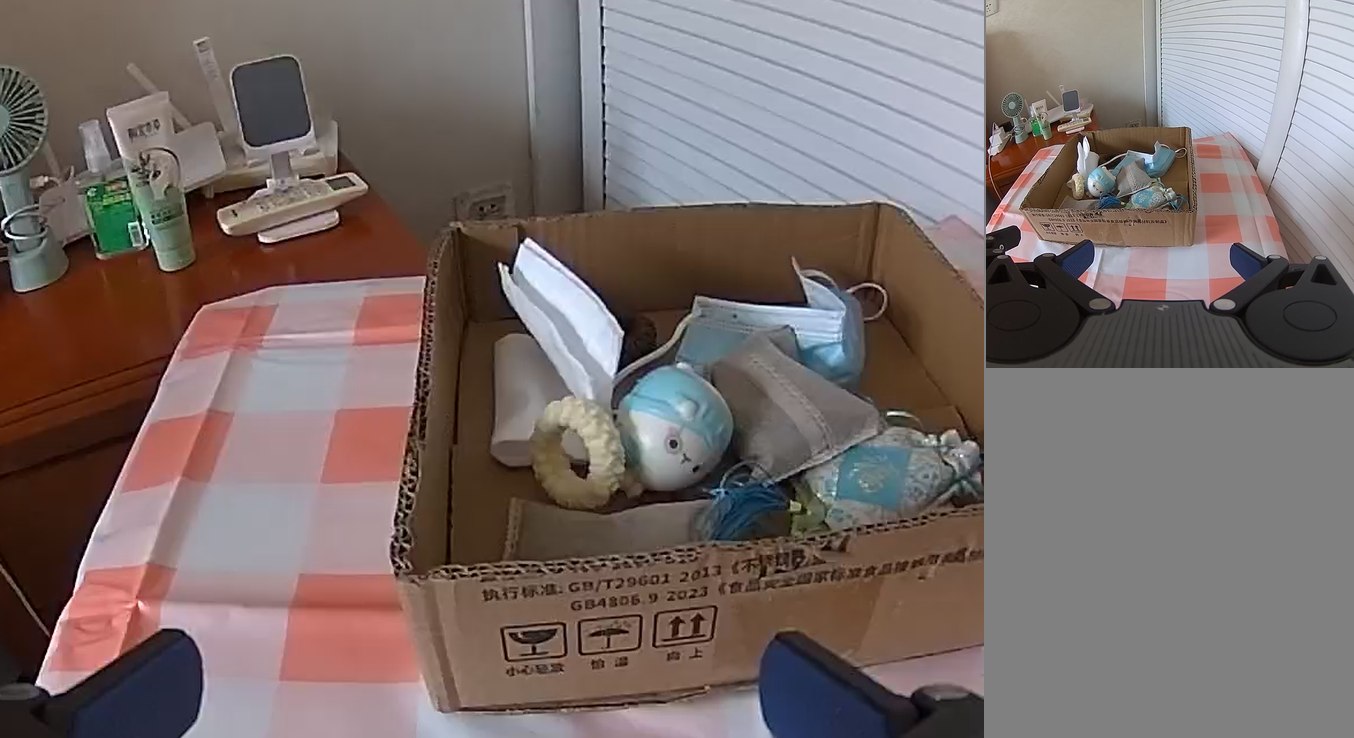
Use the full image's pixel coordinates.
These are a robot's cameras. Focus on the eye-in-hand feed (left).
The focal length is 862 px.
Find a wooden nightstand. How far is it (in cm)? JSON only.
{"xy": [66, 365], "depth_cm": 61.8}
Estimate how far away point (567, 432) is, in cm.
34.7
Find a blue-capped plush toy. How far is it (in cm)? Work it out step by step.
Pixel: (679, 434)
Edge pixels: (646, 374), (700, 482)
Size in the image = √((700 − 646)² + (482 − 374)²) = 121 px
Real size ≈ 4.8 cm
Depth = focal length × real size / size in the image = 862 × 4.8 / 121 = 34.2 cm
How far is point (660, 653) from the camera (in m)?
0.277
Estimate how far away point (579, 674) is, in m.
0.283
